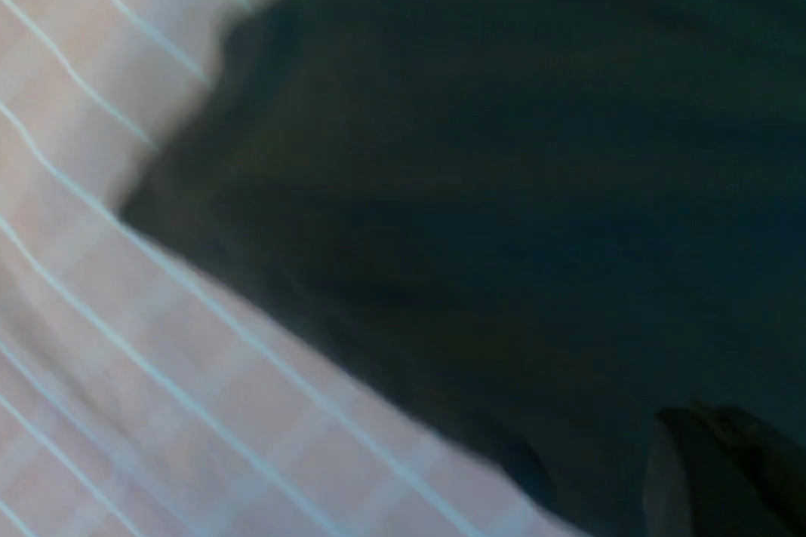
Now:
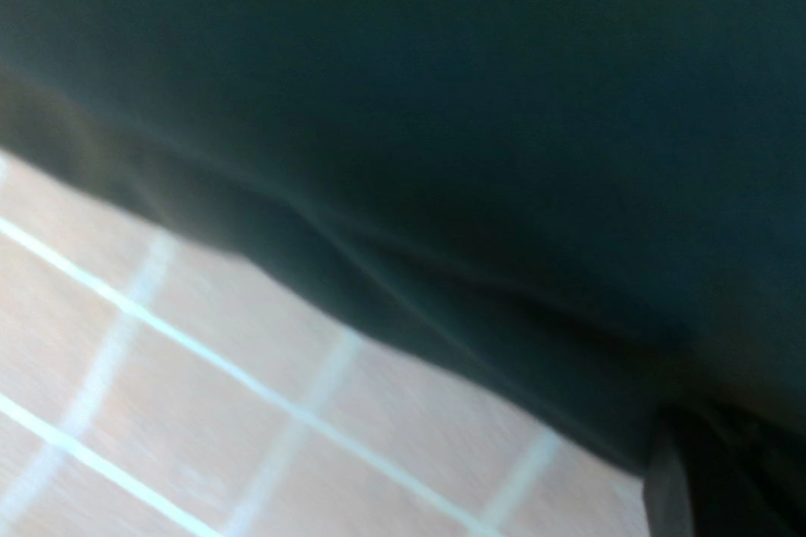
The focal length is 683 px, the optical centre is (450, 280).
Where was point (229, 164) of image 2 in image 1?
[493, 407]
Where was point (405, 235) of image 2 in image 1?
[579, 463]
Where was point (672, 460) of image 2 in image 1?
on the gripper
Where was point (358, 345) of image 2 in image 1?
[534, 511]
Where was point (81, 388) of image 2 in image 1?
[359, 502]
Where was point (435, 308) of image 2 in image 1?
[586, 502]
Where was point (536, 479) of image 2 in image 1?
out of view
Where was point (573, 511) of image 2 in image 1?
out of view
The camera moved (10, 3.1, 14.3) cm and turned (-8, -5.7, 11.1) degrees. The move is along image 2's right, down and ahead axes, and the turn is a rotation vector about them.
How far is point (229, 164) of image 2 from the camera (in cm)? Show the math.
Same point in image 1: (493, 407)
Lens distortion: small
With the camera's turn undone = (493, 407) rotated by (8, 5.7, -11.1) degrees = (575, 295)
Parallax in x = 575 - 229 = 346 px
Pixels from centre = 575 - 450 = 125 px
Depth = (focal length * move right - pixels from centre * move ahead) / parallax = (683 * 10 - 125 * 14.3) / 346 = (6830 - 1787.5) / 346 = 5042.5 / 346 = 14.6 cm
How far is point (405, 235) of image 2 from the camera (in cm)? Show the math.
Same point in image 1: (579, 463)
Lens distortion: small
With the camera's turn undone = (579, 463) rotated by (8, 5.7, -11.1) degrees = (671, 333)
Parallax in x = 671 - 405 = 266 px
Pixels from centre = 671 - 450 = 221 px
Depth = (focal length * move right - pixels from centre * move ahead) / parallax = (683 * 10 - 221 * 14.3) / 266 = (6830 - 3160.3) / 266 = 3669.7 / 266 = 13.8 cm
